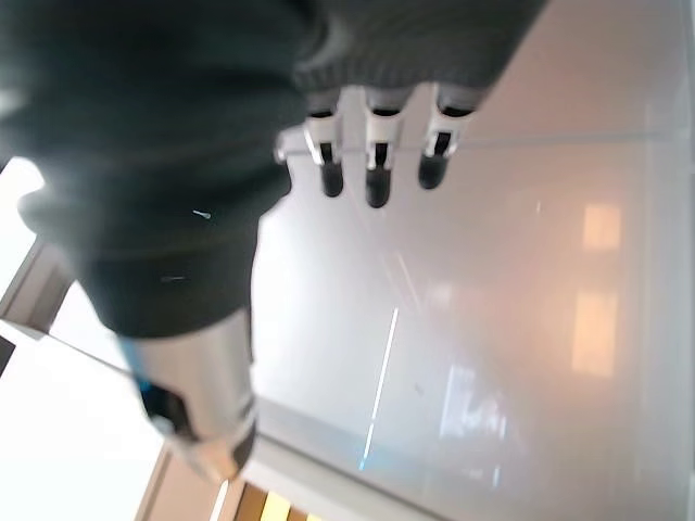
- the spot at (185, 167) distance from lens (centimeters): 4.9
- lens-to-spot at (235, 423) distance (centimeters): 8.0
- estimated depth of the spot at (139, 319) (centimeters): 6.1
- the spot at (187, 407) z-depth (centimeters): 7.1
- farther from camera (the spot at (168, 378) vs the spot at (662, 487)): spot at (662, 487)
